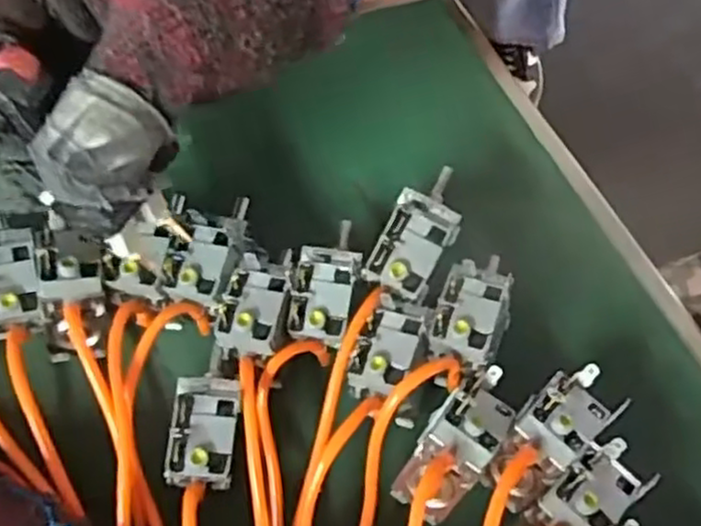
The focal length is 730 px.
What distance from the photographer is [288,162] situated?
35.4cm

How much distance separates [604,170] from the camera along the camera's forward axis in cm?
137.9

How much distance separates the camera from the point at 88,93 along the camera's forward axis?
0.226m

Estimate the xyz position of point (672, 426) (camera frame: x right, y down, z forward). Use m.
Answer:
(0.136, 0.069, 0.305)

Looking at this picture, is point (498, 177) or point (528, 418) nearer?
point (528, 418)

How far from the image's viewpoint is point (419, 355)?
0.886 ft

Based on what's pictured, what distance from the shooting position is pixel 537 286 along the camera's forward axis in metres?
0.330

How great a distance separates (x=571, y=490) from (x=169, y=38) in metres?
0.202

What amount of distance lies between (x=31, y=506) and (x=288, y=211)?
16.5cm

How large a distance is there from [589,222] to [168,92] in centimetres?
20.3

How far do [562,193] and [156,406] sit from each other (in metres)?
0.209

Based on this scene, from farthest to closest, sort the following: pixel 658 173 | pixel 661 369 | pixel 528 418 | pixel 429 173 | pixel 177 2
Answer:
1. pixel 658 173
2. pixel 429 173
3. pixel 661 369
4. pixel 528 418
5. pixel 177 2

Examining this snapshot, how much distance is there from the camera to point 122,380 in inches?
11.03

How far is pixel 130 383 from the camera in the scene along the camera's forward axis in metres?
0.280

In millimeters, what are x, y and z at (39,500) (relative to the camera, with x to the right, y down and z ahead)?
(-110, 84, 259)

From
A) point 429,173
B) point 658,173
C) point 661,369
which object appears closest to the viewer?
point 661,369

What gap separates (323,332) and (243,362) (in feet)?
0.108

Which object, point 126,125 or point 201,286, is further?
point 201,286

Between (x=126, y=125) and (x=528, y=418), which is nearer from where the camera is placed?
(x=126, y=125)

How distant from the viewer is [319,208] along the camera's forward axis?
13.74 inches

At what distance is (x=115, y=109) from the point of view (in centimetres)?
22.7

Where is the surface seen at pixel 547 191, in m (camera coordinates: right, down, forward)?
(0.093, -0.034, 0.343)

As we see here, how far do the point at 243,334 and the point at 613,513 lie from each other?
5.74 inches
